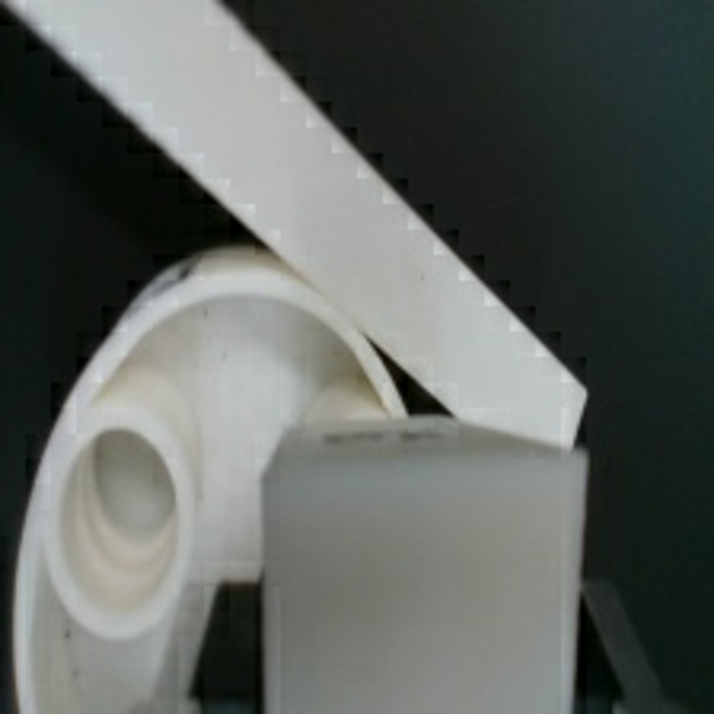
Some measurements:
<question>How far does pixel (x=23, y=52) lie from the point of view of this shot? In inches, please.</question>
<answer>About 4.9 in.</answer>
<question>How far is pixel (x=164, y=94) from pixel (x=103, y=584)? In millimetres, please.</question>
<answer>Around 68 mm, point to point.</answer>
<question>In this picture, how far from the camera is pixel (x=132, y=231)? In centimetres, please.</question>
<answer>Somewhere near 13.5 cm.</answer>
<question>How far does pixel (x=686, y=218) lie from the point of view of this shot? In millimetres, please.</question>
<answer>I'd estimate 178 mm.</answer>
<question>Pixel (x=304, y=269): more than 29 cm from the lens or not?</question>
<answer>No</answer>
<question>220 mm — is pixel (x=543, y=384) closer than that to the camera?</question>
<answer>Yes</answer>
